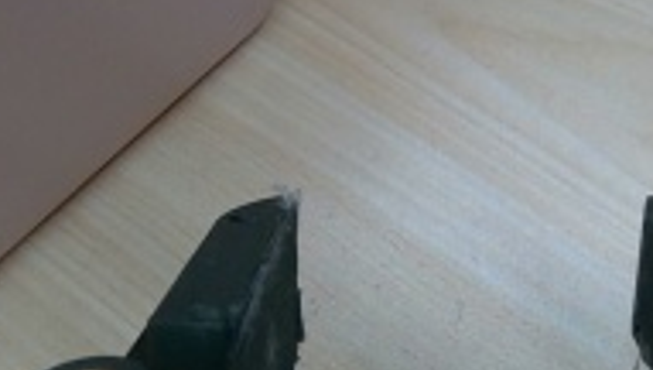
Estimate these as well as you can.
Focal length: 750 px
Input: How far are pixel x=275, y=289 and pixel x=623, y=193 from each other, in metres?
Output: roughly 0.10 m
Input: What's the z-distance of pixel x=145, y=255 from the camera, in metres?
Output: roughly 0.16 m
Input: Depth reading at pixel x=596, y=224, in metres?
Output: roughly 0.16 m
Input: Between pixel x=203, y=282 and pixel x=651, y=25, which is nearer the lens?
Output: pixel x=203, y=282
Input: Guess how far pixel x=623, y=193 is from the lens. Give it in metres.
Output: roughly 0.16 m
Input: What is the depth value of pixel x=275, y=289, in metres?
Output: roughly 0.09 m
